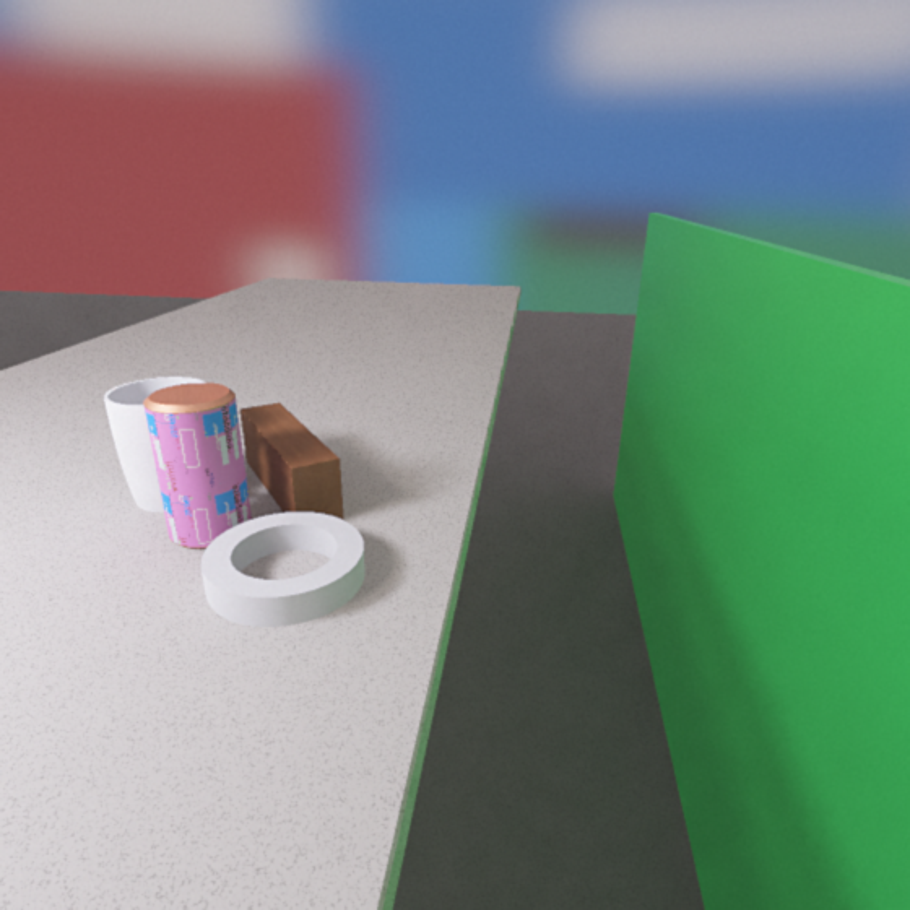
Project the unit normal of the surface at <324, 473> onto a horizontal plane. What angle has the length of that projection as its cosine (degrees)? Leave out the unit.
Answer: 0
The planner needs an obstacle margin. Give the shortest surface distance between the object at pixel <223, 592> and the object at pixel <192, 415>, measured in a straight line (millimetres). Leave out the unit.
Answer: 13
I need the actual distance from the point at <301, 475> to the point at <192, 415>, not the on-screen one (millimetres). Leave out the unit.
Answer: 98
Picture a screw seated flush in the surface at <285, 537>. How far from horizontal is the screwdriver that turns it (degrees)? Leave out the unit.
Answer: 0
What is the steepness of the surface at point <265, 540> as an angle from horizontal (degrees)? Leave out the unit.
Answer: 90
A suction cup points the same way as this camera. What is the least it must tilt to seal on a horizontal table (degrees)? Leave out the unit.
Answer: 67
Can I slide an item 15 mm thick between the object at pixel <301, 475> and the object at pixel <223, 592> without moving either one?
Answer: nope
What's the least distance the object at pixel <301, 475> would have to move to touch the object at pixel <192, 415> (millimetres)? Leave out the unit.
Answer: 29
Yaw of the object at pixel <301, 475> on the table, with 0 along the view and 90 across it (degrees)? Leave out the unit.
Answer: 32
